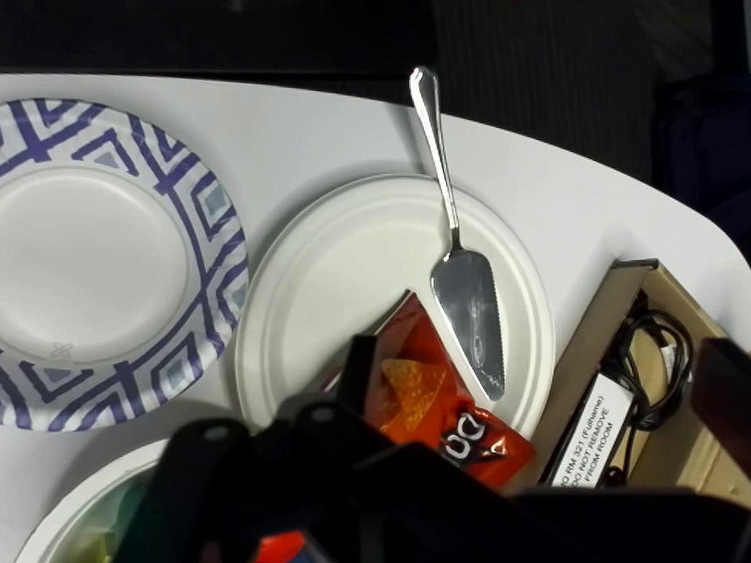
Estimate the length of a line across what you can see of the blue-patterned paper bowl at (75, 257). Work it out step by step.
True size ≈ 14.6 cm
Edge pixels: (76, 100), (76, 429)
Size in the image = 429 - 100 = 329 px
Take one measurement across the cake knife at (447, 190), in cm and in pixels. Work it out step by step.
True size ≈ 20.5 cm
Edge pixels: (428, 69), (479, 385)
Size in the image = √((479 - 428)² + (385 - 69)²) = 320 px
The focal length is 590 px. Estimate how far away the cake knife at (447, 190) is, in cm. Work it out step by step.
Distance from the camera = focal length × true size / size in the image = 590 × 20.5 / 320 = 37.8 cm
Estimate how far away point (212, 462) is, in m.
0.10
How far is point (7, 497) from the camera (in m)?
0.28
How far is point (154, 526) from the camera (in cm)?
8.5
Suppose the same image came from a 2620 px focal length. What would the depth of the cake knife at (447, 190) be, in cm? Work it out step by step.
Distance from the camera = focal length × true size / size in the image = 2620 × 20.5 / 320 = 167.8 cm
